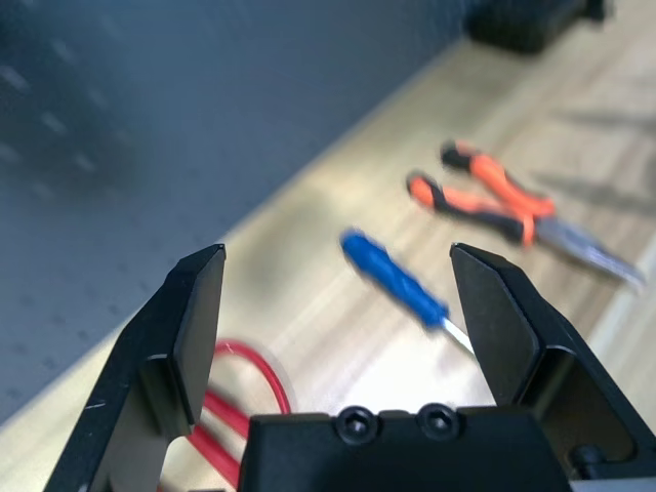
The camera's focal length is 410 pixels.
closest to lens, the point at [405, 250] or the point at [437, 363] ... The point at [437, 363].
the point at [172, 377] observed depth ... 8.2 cm.
the red handles at [226, 412] camera range ... 23.1 cm.
depth to the point at [23, 221] ... 20.3 cm.
farther target (the point at [476, 174], the point at [605, 290]) ... The point at [476, 174].
distance camera to the point at [236, 55] ... 25.6 cm.
the red handles at [226, 412] distance from the point at [476, 174] ... 25.5 cm.
